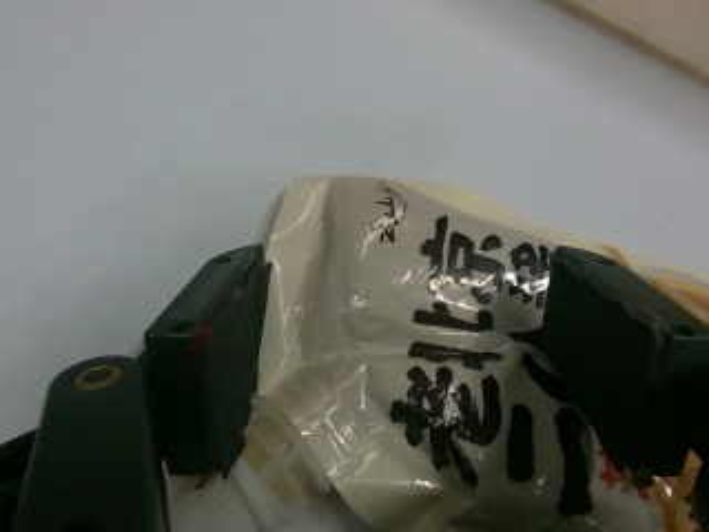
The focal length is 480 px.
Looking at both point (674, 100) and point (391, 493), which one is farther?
point (674, 100)

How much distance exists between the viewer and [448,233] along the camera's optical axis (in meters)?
0.091

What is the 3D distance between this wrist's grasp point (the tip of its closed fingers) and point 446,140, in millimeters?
54

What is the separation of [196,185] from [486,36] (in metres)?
0.117

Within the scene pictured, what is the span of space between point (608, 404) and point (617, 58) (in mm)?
155

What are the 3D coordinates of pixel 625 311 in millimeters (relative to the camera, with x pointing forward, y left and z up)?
(68, -39, -7)

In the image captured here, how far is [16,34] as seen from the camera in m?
0.137

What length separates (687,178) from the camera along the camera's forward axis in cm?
14.9

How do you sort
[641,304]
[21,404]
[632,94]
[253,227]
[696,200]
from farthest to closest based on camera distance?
[632,94] > [696,200] > [253,227] > [21,404] > [641,304]

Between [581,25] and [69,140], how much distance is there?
0.593 ft

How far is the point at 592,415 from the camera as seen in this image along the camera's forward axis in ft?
0.243

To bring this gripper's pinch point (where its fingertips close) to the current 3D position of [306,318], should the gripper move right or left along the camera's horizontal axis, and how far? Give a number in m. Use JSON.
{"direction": "left", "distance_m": 0.021}

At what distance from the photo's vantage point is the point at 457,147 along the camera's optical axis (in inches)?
5.52

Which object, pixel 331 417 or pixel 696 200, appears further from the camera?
pixel 696 200

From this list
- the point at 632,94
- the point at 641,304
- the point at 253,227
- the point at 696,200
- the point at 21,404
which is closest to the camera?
the point at 641,304

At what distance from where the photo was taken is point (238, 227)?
11.6 centimetres

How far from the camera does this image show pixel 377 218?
0.301 ft

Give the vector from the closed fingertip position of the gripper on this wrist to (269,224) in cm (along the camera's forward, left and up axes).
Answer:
(0.5, 3.3, 1.6)

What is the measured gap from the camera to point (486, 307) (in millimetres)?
85

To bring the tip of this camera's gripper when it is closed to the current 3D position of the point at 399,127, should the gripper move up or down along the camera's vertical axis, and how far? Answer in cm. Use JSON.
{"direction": "up", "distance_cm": 4.7}

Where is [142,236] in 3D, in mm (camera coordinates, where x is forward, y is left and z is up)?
(111, 49, 7)

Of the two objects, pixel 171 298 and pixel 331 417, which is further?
pixel 171 298

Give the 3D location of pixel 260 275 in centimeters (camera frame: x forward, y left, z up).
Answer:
(8.2, 1.6, -0.2)

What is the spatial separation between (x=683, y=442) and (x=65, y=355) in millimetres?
108

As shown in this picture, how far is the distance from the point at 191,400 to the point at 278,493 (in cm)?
2.1

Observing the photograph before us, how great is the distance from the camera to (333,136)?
0.135m
